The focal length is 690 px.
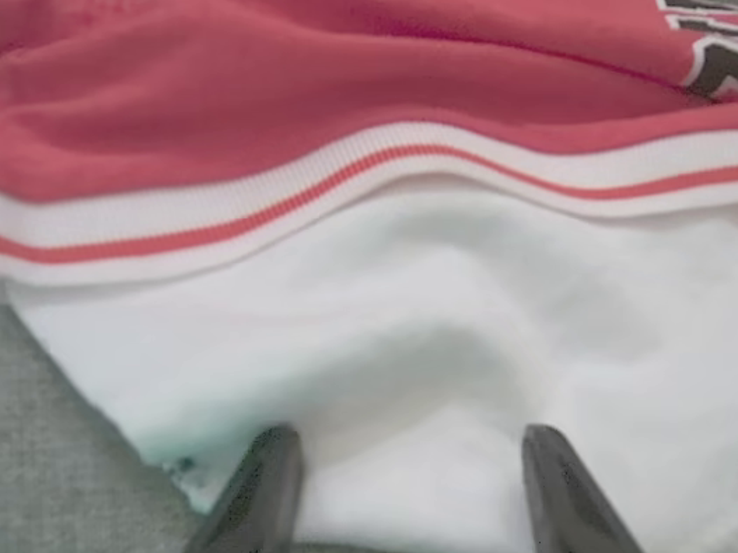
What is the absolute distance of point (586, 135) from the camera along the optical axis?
133mm

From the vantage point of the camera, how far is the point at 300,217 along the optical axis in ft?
0.391

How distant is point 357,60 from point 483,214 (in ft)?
0.121

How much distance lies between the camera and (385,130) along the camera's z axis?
0.130 metres

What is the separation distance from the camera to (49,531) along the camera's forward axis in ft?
0.269

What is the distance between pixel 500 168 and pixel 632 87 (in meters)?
0.038

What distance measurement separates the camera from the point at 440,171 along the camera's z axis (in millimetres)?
124

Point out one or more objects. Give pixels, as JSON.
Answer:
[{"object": "white sleeve", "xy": [492, 349]}]

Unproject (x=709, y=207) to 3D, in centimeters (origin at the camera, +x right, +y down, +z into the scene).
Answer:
(6.2, -1.3, 12.4)

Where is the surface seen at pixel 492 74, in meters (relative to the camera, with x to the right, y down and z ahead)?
(0.024, -0.038, 0.136)

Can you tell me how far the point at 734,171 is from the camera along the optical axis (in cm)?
12.7

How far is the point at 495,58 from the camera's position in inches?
5.35

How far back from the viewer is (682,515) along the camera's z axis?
3.85 inches
